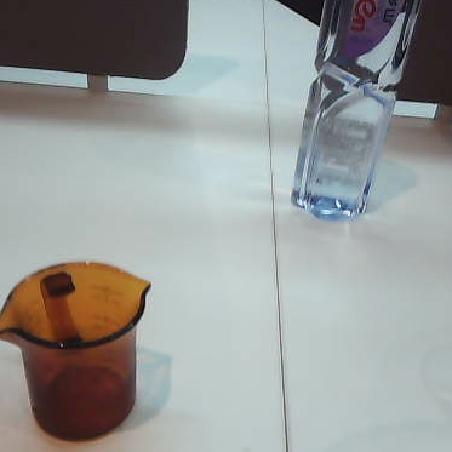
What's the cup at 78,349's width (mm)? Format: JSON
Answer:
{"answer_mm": 57}
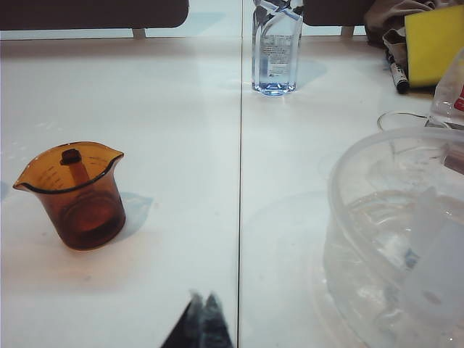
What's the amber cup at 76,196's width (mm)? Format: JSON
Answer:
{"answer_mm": 66}
